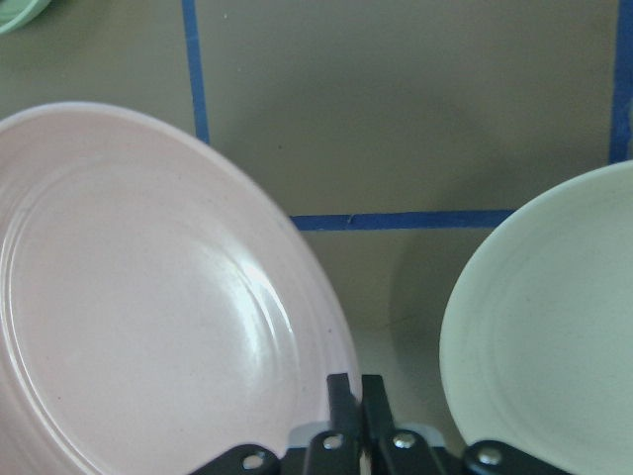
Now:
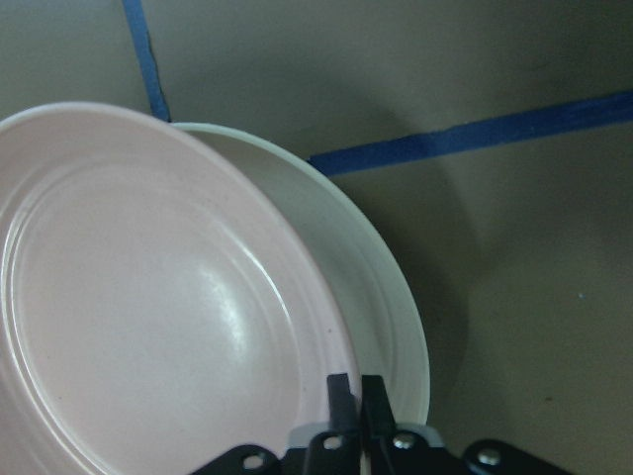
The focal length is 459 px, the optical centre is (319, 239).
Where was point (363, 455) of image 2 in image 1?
on the gripper
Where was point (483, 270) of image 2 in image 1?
out of view
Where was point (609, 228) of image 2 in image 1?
out of view
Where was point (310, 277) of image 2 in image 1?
moved
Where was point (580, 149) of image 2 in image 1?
out of view
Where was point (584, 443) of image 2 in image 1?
out of view
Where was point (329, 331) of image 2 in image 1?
moved
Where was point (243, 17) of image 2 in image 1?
out of view
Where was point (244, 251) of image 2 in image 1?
moved
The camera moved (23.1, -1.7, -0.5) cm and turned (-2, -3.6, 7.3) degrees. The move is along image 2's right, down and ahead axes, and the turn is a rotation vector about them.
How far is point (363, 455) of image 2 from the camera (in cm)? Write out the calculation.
In image 1: it moves with the camera, so can't triangulate
Depth by eye ~ 12.5 cm
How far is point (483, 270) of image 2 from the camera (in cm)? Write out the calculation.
In image 1: out of view, so can't triangulate
Depth by eye ~ 18.1 cm
